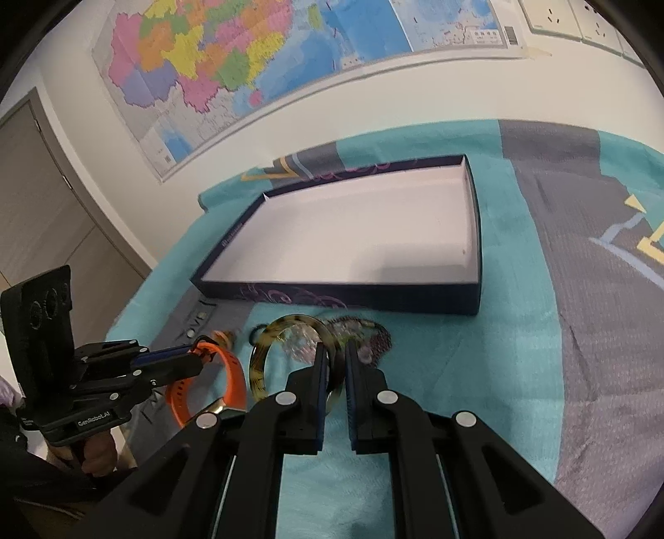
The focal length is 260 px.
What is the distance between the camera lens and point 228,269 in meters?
0.306

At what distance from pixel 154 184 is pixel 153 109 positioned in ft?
1.045

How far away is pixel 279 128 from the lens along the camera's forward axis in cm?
39.3

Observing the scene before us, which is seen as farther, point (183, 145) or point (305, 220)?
point (183, 145)

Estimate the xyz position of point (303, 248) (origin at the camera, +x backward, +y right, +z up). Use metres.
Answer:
(-0.264, -0.032, 0.038)

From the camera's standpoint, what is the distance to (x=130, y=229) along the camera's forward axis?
1087 millimetres

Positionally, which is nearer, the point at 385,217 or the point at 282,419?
the point at 282,419

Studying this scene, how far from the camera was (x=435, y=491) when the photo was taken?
0.132ft

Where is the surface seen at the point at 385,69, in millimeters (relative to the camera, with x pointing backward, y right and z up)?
(-255, 72, 301)

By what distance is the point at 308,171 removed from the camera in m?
0.427

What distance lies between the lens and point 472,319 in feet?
0.482

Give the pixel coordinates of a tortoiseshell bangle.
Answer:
(270, 346)

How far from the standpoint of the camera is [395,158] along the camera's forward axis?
34.0 cm

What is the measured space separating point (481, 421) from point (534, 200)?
223 mm

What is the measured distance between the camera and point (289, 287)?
195 mm

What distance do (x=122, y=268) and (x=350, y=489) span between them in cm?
157.6

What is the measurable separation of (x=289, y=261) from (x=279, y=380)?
13.1 cm
